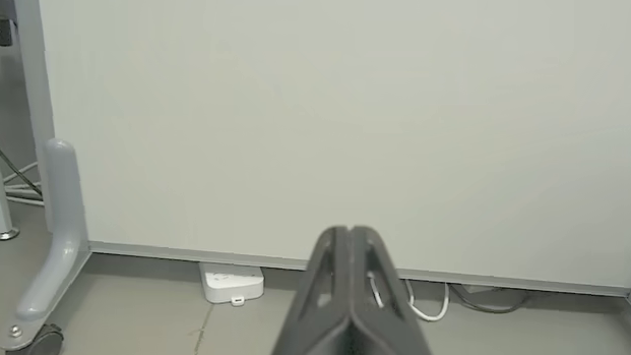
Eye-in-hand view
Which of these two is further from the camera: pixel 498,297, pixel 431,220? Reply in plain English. Of pixel 498,297 and pixel 431,220, the one with the larger depth is pixel 498,297.
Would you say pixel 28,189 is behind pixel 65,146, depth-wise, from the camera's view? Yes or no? Yes
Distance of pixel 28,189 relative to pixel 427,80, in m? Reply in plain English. Straight-line distance, pixel 427,80 to pixel 28,189: 0.827 metres.
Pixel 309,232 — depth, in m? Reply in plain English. Seen from the camera, pixel 309,232 lies at a depth of 0.769 metres.
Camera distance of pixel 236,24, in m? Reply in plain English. Seen from the camera, pixel 236,24 lies at a depth of 0.628 metres.
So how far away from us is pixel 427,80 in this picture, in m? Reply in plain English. Along the camera's viewing axis, pixel 427,80 is 0.653 metres out.
